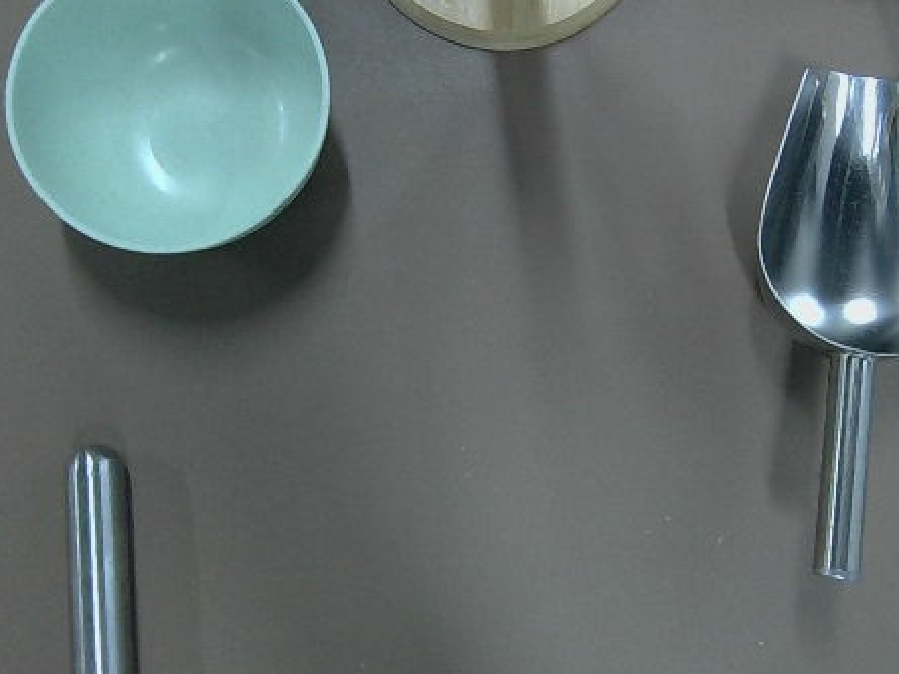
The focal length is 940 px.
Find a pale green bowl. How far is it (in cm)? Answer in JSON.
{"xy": [169, 83], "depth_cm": 44.2}
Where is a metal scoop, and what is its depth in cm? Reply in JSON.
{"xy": [865, 225], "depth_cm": 43.2}
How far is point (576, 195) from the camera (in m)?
0.452
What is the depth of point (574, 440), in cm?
43.9
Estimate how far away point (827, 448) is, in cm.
39.9
